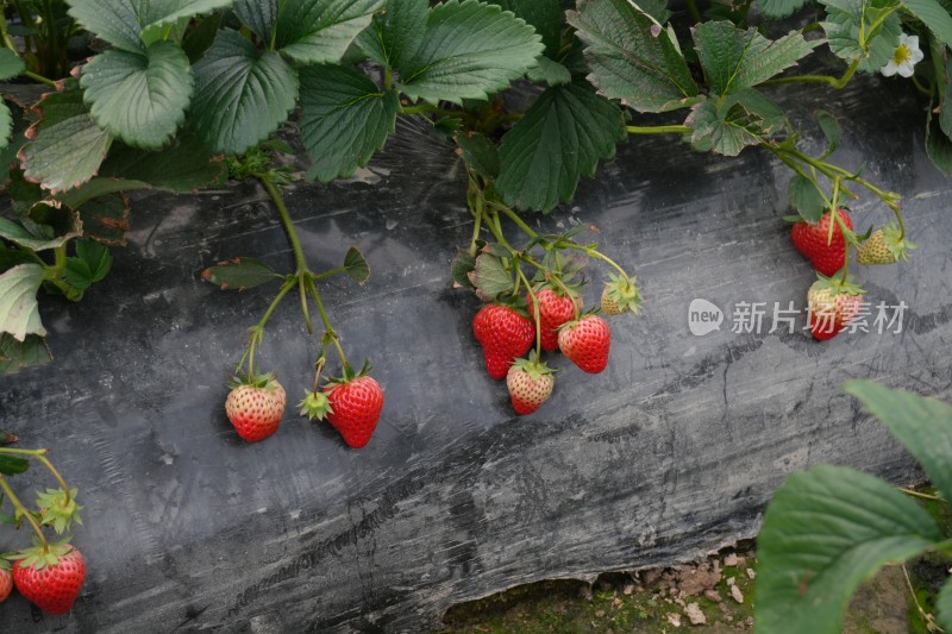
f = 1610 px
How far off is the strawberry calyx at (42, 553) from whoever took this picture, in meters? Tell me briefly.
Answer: I'd estimate 0.811 meters.
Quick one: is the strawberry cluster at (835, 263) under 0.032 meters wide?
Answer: no
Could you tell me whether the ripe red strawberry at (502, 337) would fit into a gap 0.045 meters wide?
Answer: yes
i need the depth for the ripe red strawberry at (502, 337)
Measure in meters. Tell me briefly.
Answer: 0.893 meters from the camera.
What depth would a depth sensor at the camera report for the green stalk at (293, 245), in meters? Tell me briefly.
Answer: Around 0.899 meters.
